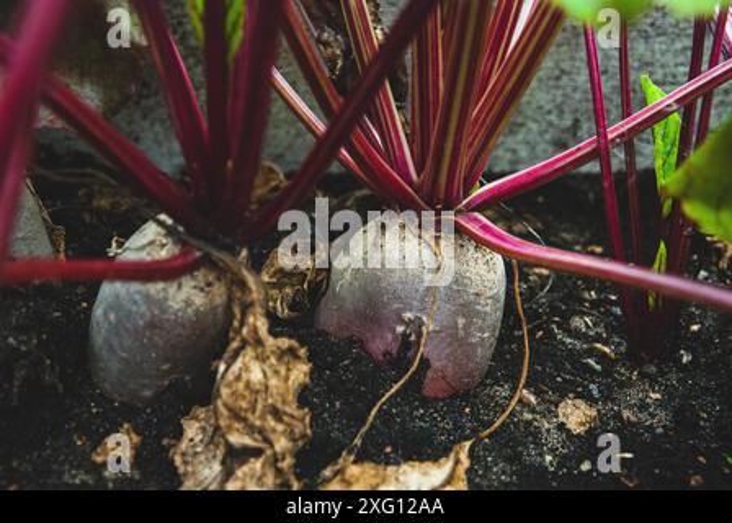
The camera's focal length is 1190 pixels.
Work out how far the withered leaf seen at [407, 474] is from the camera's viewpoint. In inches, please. 17.7 in
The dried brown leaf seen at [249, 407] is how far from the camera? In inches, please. 17.2 in
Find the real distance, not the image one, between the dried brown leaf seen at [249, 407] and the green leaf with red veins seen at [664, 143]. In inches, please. 8.5 in
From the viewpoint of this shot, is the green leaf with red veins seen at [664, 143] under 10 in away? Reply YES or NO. NO
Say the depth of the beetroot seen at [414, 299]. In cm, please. 48.6 cm
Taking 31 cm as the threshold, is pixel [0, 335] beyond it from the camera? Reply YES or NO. YES
